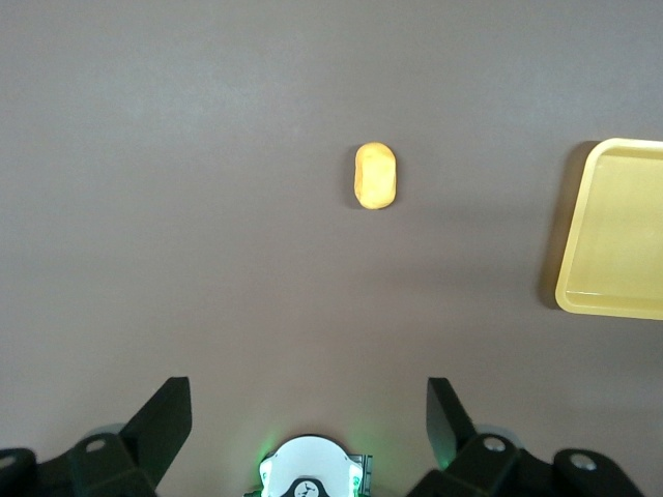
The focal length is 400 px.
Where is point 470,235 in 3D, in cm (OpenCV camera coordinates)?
(20.8, -2.6, 61.2)

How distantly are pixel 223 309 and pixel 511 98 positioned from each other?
54.0 centimetres

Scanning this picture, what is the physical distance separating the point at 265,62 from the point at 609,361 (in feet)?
2.337

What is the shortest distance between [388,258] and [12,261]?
61.5cm

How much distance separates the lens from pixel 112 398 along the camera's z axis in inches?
28.05

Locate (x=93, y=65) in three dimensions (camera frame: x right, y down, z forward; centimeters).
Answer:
(-34.8, -27.1, 57.5)

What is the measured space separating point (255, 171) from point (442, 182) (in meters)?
0.280

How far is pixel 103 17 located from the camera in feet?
1.832

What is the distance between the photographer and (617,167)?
1.899ft

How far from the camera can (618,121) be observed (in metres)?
0.562

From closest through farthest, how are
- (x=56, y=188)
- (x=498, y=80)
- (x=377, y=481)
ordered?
(x=498, y=80) → (x=56, y=188) → (x=377, y=481)

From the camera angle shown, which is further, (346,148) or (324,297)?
(324,297)

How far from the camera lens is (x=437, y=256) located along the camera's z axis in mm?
622

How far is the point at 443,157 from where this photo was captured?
586 mm

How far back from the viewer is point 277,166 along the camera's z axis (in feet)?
1.966

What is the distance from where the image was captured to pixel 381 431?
0.702 meters

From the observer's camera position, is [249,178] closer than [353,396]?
Yes

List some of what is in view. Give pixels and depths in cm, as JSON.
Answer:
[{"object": "tray", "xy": [565, 260], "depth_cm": 59.6}, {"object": "potato", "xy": [375, 174], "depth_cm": 55.0}]
